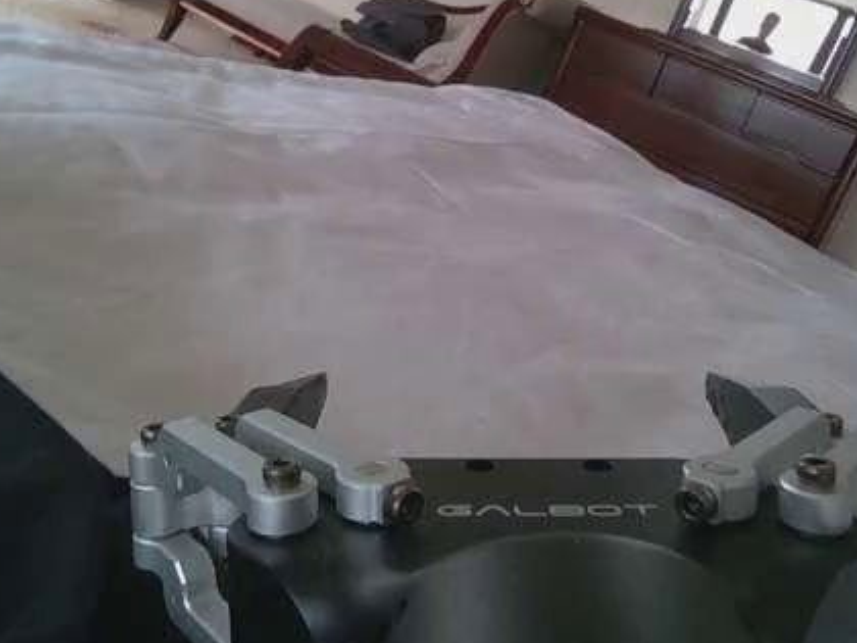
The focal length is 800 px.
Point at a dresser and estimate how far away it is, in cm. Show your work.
Pixel: (745, 137)
Edges: (567, 50), (849, 185)
Size in pixels = sqrt((849 - 567)**2 + (185 - 50)**2) = 313 px
Actual size ~ 112.5 cm
Distance = focal length * actual size / size in pixels = 800 * 112.5 / 313 = 287.5 cm
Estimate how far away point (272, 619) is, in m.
0.111
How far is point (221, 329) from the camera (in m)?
0.373
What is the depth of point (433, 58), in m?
3.293
